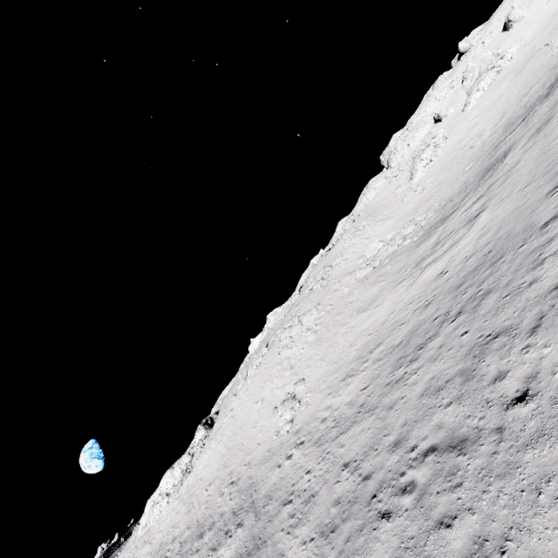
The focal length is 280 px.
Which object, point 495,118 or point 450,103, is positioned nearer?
point 495,118

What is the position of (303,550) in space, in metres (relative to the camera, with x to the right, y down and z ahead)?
(0.94, 10.25, 10.53)

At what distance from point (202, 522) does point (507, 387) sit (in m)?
24.1

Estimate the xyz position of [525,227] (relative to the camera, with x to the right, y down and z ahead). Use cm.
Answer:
(1136, -239, 1287)

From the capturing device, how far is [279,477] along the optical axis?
1709 centimetres

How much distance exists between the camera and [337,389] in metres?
19.2

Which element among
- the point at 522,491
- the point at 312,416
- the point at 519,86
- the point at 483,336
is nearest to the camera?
the point at 522,491

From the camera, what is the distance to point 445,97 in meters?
57.7

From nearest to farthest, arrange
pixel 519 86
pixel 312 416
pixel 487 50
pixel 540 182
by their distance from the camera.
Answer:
pixel 540 182, pixel 312 416, pixel 519 86, pixel 487 50

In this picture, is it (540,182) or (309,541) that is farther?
(540,182)

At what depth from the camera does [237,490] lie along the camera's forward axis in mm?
20641

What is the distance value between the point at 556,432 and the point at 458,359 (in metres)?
4.67

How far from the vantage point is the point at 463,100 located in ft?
164

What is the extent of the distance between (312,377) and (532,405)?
61.0 ft

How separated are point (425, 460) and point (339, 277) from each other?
96.3ft

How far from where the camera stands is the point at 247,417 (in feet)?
98.5

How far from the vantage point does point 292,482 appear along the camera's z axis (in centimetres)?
1535

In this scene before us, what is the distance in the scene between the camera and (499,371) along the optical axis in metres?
8.28

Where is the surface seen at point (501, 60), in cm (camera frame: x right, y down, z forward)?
(3548, -3479, 4444)

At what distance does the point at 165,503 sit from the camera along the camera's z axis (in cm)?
3322

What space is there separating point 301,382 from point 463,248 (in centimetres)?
1643

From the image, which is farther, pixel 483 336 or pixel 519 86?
pixel 519 86

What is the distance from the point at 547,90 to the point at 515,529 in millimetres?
38587
